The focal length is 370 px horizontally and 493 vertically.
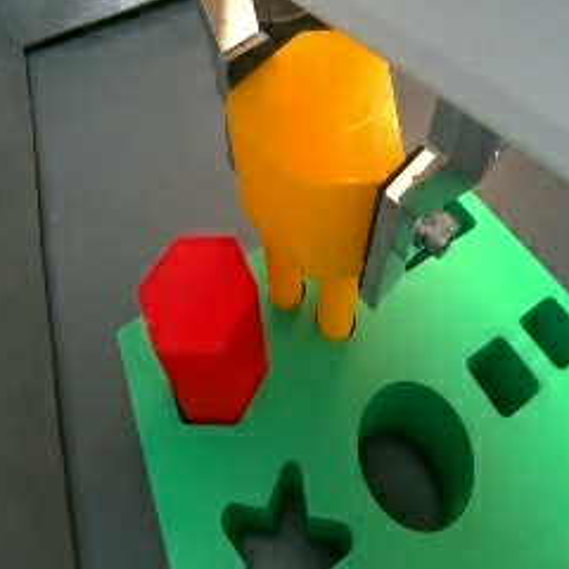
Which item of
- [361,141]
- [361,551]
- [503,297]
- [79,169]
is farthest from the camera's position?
[79,169]

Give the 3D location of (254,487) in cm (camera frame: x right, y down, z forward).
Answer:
(-1.3, 6.9, 16.8)

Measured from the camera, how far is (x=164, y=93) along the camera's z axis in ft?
1.33

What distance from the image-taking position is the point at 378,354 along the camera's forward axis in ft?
0.64

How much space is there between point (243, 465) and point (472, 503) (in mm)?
103

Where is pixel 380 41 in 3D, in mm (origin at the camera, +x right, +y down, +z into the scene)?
(19, -36, 74)

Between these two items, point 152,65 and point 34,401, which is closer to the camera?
point 34,401

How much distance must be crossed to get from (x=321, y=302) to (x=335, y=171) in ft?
0.25

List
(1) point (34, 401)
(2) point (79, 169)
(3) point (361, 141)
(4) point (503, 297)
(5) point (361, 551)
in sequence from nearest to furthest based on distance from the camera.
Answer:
(3) point (361, 141)
(5) point (361, 551)
(4) point (503, 297)
(1) point (34, 401)
(2) point (79, 169)

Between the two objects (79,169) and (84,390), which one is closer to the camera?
(84,390)

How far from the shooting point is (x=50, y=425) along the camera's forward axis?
0.23 m

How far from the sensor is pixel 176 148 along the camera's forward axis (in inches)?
14.25

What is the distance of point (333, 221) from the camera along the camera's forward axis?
0.424ft

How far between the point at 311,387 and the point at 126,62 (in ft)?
1.31

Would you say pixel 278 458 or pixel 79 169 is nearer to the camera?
pixel 278 458

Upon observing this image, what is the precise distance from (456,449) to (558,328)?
0.282 ft

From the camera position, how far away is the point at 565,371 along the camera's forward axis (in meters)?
0.19

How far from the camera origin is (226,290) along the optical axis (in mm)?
157

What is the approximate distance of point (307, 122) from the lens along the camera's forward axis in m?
0.13

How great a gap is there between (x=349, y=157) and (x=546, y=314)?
163mm

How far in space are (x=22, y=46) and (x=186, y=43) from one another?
0.653 ft

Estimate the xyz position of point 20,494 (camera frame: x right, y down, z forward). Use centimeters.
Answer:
(-14.2, 8.4, 19.7)

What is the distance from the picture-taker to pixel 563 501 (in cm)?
15.9
